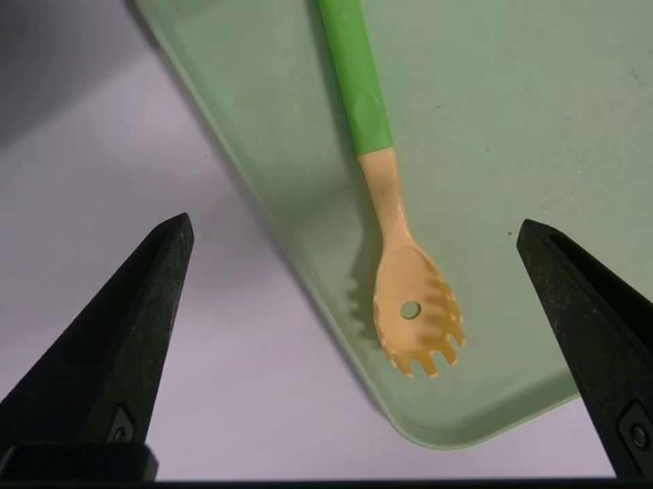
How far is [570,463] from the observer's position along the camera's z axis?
0.770 feet

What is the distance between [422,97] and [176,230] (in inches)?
4.47

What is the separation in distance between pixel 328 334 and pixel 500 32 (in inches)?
5.70

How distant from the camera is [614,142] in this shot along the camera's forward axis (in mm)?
185

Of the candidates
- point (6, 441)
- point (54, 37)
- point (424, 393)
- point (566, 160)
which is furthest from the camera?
point (424, 393)

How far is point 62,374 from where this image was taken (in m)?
0.071

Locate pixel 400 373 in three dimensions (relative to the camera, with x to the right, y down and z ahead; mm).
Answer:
(35, 62, 209)

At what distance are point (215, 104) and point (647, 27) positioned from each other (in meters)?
0.172

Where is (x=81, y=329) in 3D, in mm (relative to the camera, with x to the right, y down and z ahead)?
(-46, 16, 80)

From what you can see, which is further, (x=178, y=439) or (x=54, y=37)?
(x=178, y=439)

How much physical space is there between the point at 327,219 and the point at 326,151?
0.028 metres

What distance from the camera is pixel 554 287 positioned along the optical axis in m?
0.105

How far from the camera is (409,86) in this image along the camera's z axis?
0.569 ft

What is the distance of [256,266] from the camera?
193mm

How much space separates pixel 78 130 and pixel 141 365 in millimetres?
128

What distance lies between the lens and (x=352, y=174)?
7.14 inches

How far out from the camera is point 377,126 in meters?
0.164

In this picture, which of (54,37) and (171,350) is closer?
(54,37)

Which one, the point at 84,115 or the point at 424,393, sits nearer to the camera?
the point at 84,115

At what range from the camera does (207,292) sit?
19.5cm

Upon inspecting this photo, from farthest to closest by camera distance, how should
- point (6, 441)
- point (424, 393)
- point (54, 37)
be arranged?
point (424, 393) → point (54, 37) → point (6, 441)

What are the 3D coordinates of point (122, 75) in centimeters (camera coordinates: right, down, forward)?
(-7.9, -6.5, 16.8)
